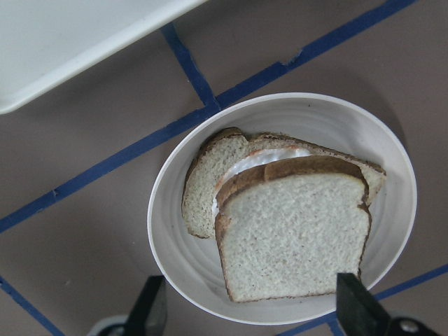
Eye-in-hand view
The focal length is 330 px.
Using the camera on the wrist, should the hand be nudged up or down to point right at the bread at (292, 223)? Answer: Up, in its own frame.
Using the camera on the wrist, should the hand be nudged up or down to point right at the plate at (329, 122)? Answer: Up, in its own frame.
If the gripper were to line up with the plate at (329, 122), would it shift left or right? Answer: Right, no doubt.
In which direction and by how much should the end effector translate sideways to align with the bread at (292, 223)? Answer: Maybe 1.3 inches right.
